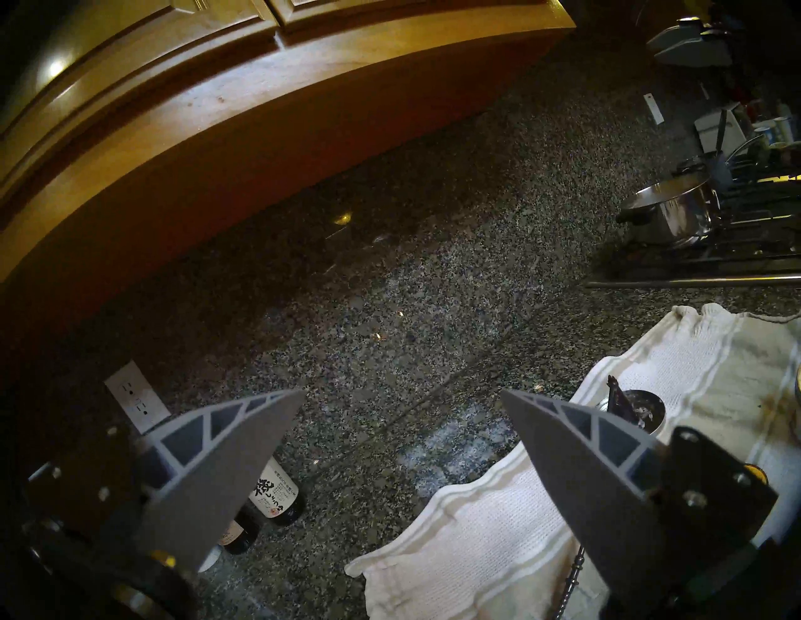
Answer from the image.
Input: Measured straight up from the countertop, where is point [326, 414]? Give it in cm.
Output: 9.0
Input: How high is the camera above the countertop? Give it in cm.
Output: 29.3
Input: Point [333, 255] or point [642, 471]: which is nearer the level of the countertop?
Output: point [642, 471]
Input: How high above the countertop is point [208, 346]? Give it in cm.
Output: 30.5
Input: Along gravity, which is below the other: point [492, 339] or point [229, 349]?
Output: point [492, 339]
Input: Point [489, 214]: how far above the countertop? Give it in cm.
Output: 25.2
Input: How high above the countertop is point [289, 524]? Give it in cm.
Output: 0.0
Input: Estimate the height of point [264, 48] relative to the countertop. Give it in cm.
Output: 51.5
